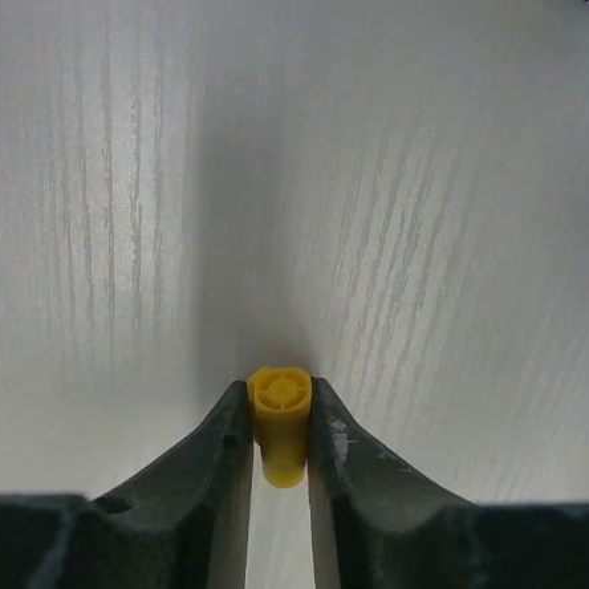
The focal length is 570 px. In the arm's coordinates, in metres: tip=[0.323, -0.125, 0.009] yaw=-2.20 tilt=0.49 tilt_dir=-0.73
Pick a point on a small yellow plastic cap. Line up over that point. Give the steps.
Small yellow plastic cap: at (279, 385)
Going straight down, the gripper lands at: (278, 391)
Gap right in the image ≈ -0.001 m
Gap up in the image ≈ 0.013 m
Image right, in the arm's axes = (cos(yaw), sin(yaw)) = (cos(-2.20), sin(-2.20)) = (-0.589, -0.808)
Image up, in the arm's axes = (-sin(yaw), cos(yaw)) = (0.808, -0.589)
Move = gap right * image right + gap up * image up = -0.001 * (-0.589, -0.808) + 0.013 * (0.808, -0.589) = (0.011, -0.007) m
Target = tip + move = (0.323, -0.125) + (0.011, -0.007) = (0.334, -0.132) m
Distance to move = sqrt(0.011^2 + (-0.007)^2) = 0.013 m
Lined up to begin with (within 0.02 m)? 0.013 < 0.02, so yes
